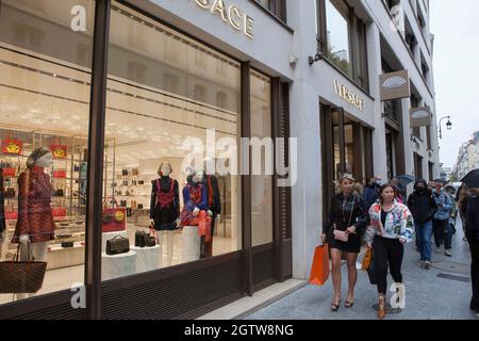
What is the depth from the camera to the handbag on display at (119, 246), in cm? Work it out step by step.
Edge pixels: (105, 245), (129, 245)
Real span parallel to the image plane ≈ 30.4 cm
Span in the image = 129 − 105 = 24 px
Focal length ≈ 350 px
Depth = focal length × real span / span in the image = 350 × 30.4 / 24 = 443.3 cm
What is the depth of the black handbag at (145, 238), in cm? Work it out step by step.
Edge pixels: (134, 239), (155, 239)
Real span parallel to the image plane ≈ 30.5 cm
Span in the image = 155 − 134 = 21 px
Depth = focal length × real span / span in the image = 350 × 30.5 / 21 = 508.3 cm
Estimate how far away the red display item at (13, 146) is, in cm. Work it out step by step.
Edge pixels: (1, 146), (22, 146)
Real span parallel to the image plane ≈ 27.1 cm
Span in the image = 22 − 1 = 21 px
Depth = focal length × real span / span in the image = 350 × 27.1 / 21 = 451.7 cm
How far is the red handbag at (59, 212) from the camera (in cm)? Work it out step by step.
Edge pixels: (52, 211), (66, 211)
Real span parallel to the image plane ≈ 17.9 cm
Span in the image = 66 − 52 = 14 px
Depth = focal length × real span / span in the image = 350 × 17.9 / 14 = 447.5 cm
